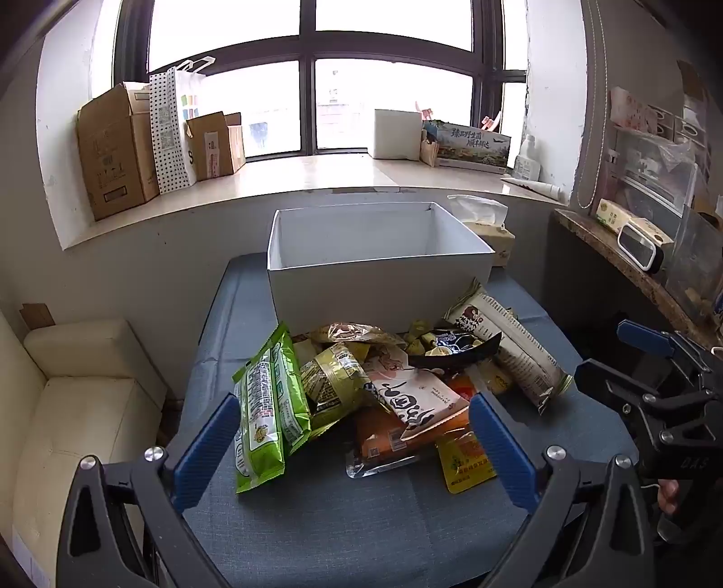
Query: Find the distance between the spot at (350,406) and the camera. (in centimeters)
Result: Around 24.8 cm
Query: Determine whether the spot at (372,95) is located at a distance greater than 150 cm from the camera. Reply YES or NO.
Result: NO
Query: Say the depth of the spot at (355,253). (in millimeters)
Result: Around 517 mm
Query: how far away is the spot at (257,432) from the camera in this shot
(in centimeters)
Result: Around 21.9 cm
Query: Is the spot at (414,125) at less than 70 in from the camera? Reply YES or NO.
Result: YES
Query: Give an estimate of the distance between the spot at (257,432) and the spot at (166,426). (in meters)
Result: Around 0.904 m
